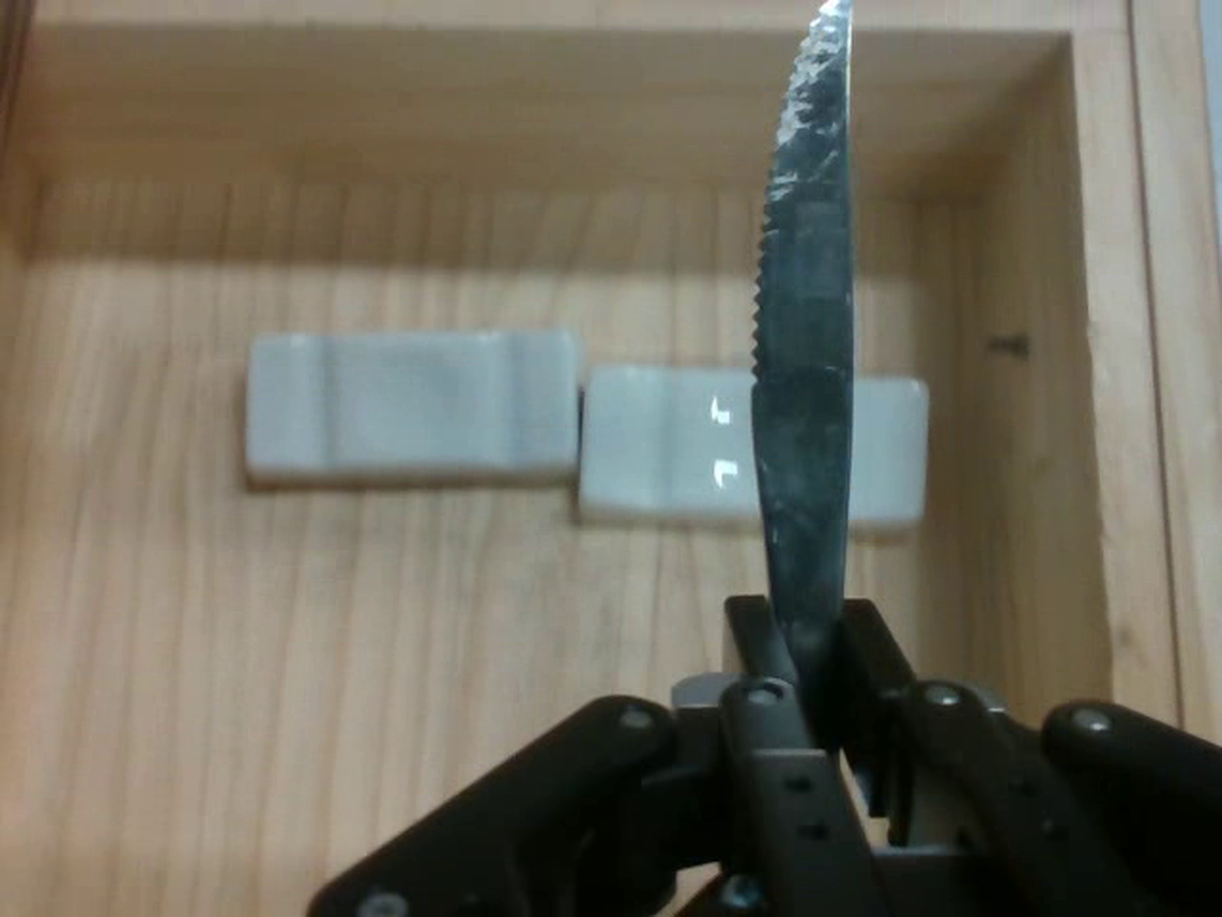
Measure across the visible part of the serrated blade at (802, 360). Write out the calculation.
Real size ~ 1.4 cm
Edge pixels: (757, 360), (854, 360)
Size in pixels = 854 - 757 = 97 px
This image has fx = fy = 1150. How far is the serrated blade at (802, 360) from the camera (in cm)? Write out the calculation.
Distance from the camera = focal length * real size / size in pixels = 1150 * 1.4 / 97 = 16.6 cm
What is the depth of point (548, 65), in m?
0.326
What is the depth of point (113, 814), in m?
0.345
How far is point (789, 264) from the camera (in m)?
0.172
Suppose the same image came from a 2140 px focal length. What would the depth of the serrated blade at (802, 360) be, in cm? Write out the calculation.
Distance from the camera = focal length * real size / size in pixels = 2140 * 1.4 / 97 = 30.9 cm
